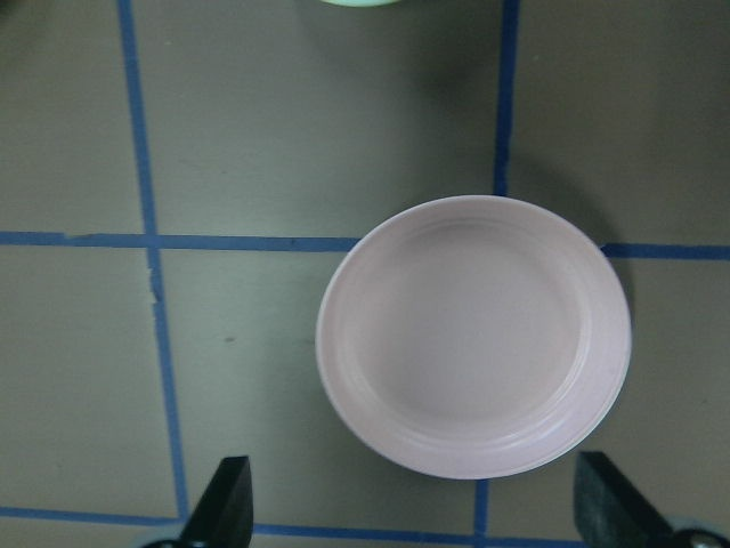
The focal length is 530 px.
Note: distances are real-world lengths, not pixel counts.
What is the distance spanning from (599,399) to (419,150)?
211mm

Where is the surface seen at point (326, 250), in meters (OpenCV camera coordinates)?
(-0.033, -0.015, 0.376)

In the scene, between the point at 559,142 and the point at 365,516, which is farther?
the point at 365,516

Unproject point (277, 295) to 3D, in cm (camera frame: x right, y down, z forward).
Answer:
(-7.0, 1.7, 38.6)

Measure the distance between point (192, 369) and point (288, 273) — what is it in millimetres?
110

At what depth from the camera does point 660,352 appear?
0.388 metres

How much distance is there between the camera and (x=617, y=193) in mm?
351

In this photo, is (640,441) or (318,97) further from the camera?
(640,441)

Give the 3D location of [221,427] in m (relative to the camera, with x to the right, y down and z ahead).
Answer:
(-0.121, 0.123, 0.422)

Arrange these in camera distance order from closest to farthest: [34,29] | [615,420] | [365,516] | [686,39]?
[686,39] < [34,29] < [615,420] < [365,516]

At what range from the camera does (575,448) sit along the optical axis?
404mm

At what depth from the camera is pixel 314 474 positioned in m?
0.429

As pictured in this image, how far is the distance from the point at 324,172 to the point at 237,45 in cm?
9.6

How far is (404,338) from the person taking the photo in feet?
1.258

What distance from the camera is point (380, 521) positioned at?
0.436 m

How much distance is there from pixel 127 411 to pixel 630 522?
0.405 m

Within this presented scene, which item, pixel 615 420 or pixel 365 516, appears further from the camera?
pixel 365 516

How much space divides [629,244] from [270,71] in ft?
0.865

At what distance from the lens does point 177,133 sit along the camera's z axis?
1.173 ft

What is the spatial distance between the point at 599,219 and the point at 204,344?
29.5 cm

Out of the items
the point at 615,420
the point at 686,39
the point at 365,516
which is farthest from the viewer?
the point at 365,516

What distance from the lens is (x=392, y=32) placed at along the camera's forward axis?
329mm

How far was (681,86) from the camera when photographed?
1.076ft
